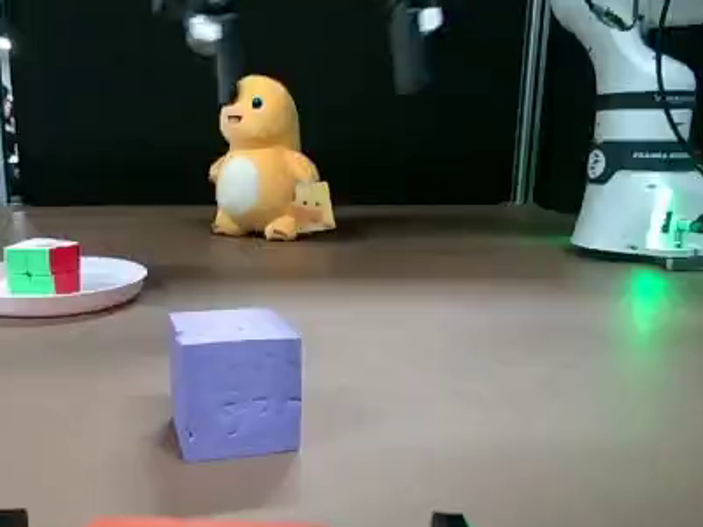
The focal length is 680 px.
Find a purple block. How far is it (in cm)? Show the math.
Position in the image: (234, 359)
Edges: (173, 387), (301, 380)
Apparent size = sqrt((301 - 173)^2 + (387 - 380)^2) = 128 px
Real size: about 6.3 cm
Depth = focal length * real size / apparent size = 680 * 6.3 / 128 = 33.5 cm
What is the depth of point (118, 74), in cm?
141.7
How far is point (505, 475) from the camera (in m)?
0.325
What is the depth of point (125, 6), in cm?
138.6
